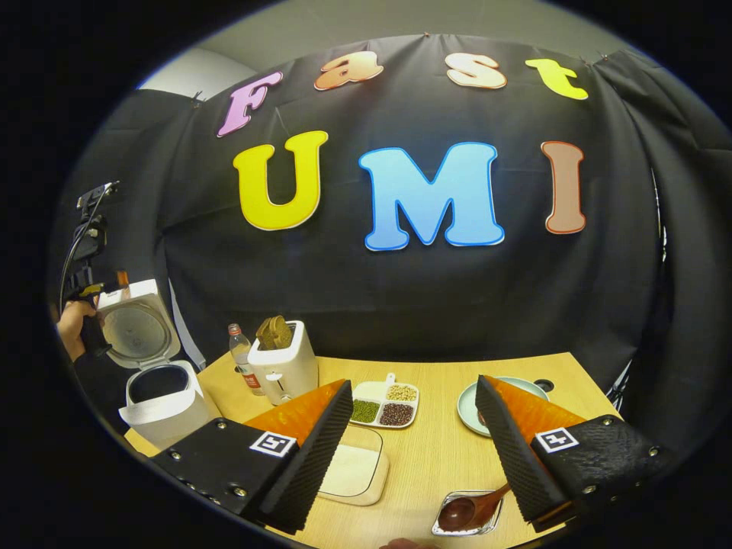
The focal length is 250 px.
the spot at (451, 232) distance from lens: 0.579 meters
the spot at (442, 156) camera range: 0.541 meters
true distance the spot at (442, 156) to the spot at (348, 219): 0.311 meters
